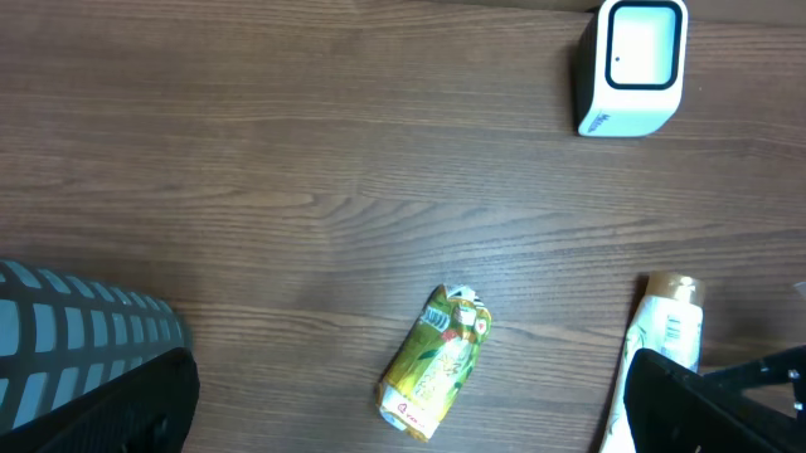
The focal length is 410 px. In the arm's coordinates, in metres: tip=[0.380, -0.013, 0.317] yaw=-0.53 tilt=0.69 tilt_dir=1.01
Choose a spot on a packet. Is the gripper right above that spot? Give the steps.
Packet: pixel (432, 365)
Spot straight below the gripper: (393, 336)
Gap right in the image ≈ 0.036 m
Gap up in the image ≈ -0.023 m
Image right, in the arm's axes = (cos(yaw), sin(yaw)) = (cos(-0.53), sin(-0.53)) = (0.863, -0.506)
Image up, in the arm's axes = (-sin(yaw), cos(yaw)) = (0.506, 0.863)
Move = gap right × image right + gap up × image up = 0.036 × (0.863, -0.506) + (-0.023) × (0.506, 0.863) = (0.019, -0.038) m
Goal = tip + move = (0.380, -0.013) + (0.019, -0.038) = (0.399, -0.051) m
Length of the move = √(0.019² + (-0.038)²) = 0.042 m
Lined up (within 0.02 m)? 0.042 ≥ 0.02, so no
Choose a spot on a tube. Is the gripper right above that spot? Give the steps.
Tube: pixel (664, 331)
Spot straight below the gripper: (393, 336)
Gap right in the image ≈ 0.256 m
Gap up in the image ≈ 0.008 m
Image right, in the arm's axes = (cos(yaw), sin(yaw)) = (cos(-0.53), sin(-0.53)) = (0.863, -0.506)
Image up, in the arm's axes = (-sin(yaw), cos(yaw)) = (0.506, 0.863)
Move = gap right × image right + gap up × image up = 0.256 × (0.863, -0.506) + 0.008 × (0.506, 0.863) = (0.225, -0.123) m
Goal = tip + move = (0.380, -0.013) + (0.225, -0.123) = (0.605, -0.136) m
Length of the move = √(0.225² + (-0.123)²) = 0.256 m
Lined up (within 0.02 m)? 0.256 ≥ 0.02, so no
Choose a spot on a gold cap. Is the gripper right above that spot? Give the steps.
Gold cap: pixel (670, 285)
Spot straight below the gripper: (393, 336)
Gap right in the image ≈ 0.274 m
Gap up in the image ≈ 0.053 m
Image right, in the arm's axes = (cos(yaw), sin(yaw)) = (cos(-0.53), sin(-0.53)) = (0.863, -0.506)
Image up, in the arm's axes = (-sin(yaw), cos(yaw)) = (0.506, 0.863)
Move = gap right × image right + gap up × image up = 0.274 × (0.863, -0.506) + 0.053 × (0.506, 0.863) = (0.263, -0.093) m
Goal = tip + move = (0.380, -0.013) + (0.263, -0.093) = (0.643, -0.106) m
Length of the move = √(0.263² + (-0.093)²) = 0.279 m
Lined up (within 0.02 m)? 0.279 ≥ 0.02, so no
